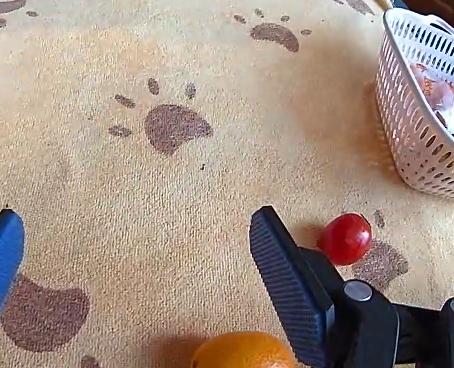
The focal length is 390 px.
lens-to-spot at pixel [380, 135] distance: 29.7 cm
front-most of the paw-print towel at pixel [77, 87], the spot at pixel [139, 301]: the spot at pixel [139, 301]
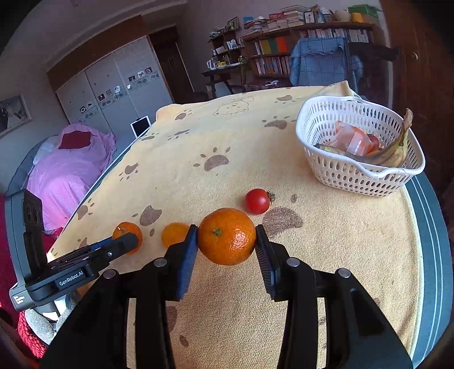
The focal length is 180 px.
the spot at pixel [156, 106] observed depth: 328.6 cm
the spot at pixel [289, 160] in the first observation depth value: 25.7 cm
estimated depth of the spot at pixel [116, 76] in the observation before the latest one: 25.2 cm
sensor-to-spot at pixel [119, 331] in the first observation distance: 17.0 cm
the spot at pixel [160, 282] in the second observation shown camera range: 6.6 cm
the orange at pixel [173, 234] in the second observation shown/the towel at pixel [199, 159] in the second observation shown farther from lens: the towel
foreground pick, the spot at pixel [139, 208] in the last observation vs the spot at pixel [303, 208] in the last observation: the spot at pixel [303, 208] in the last observation
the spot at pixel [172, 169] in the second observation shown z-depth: 32.0 cm
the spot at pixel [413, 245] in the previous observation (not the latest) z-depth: 24.6 cm
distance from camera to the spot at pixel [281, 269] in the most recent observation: 7.5 cm
